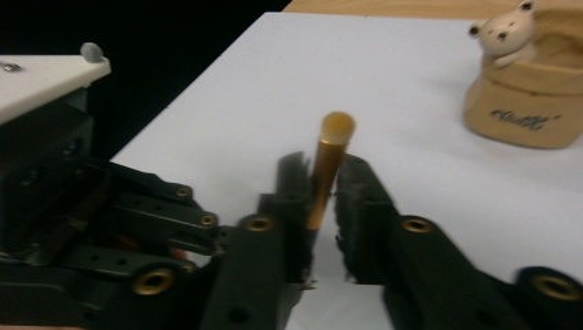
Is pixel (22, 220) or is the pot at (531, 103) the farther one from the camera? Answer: the pot at (531, 103)
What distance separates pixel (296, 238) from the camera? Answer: 7.9 centimeters
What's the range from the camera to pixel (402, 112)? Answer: 29.5 centimeters
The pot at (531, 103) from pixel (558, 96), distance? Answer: 1.4 centimeters
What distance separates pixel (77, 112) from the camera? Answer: 12.0 centimeters
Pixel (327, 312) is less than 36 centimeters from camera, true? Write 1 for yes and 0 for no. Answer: 1
